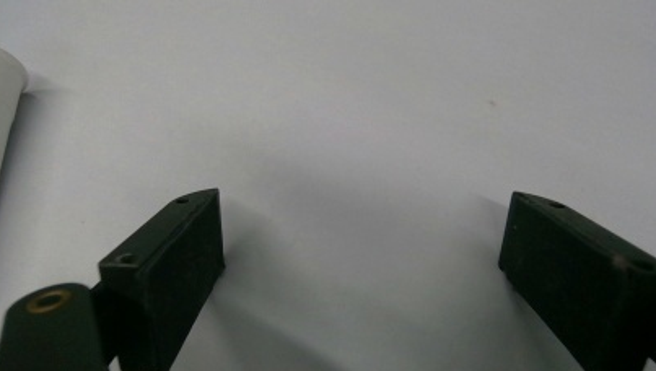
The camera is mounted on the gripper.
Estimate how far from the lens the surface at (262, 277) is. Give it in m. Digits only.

0.10

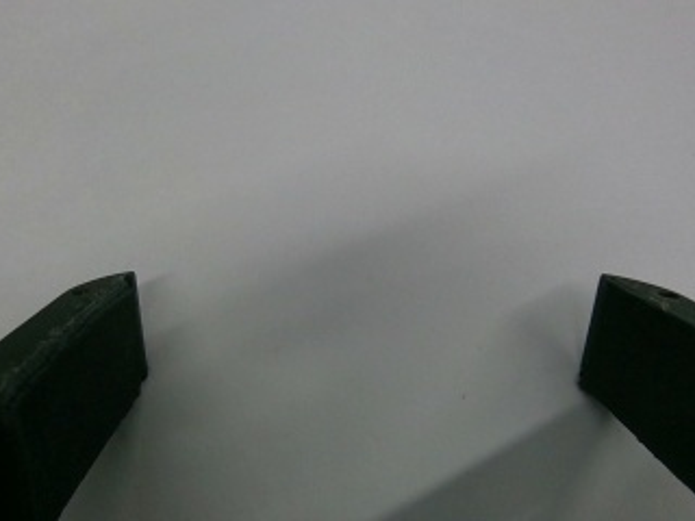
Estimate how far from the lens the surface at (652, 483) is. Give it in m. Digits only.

0.09

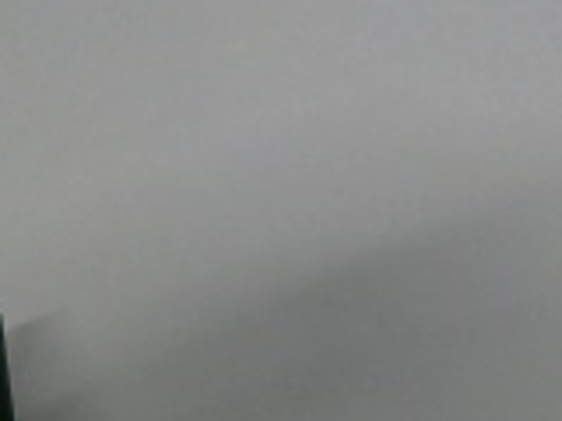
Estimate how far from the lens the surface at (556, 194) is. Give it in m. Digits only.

0.12

